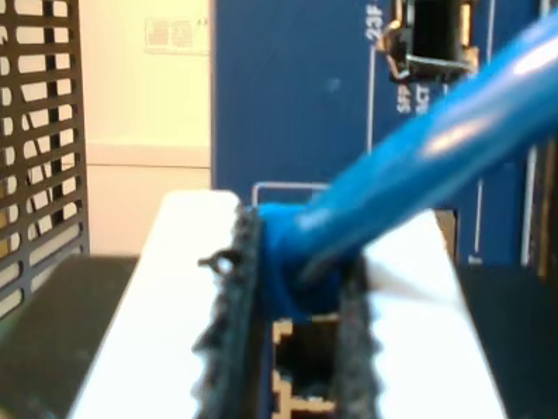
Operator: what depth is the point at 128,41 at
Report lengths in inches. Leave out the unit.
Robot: 93.6
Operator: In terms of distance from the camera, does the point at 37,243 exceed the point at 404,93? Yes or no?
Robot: Yes
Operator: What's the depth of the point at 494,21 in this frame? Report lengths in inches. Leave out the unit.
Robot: 4.6
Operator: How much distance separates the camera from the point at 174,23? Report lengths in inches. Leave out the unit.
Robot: 93.5
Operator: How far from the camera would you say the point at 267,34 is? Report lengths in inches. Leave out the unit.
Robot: 4.7
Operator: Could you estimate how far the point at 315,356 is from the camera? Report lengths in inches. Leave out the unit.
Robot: 5.1
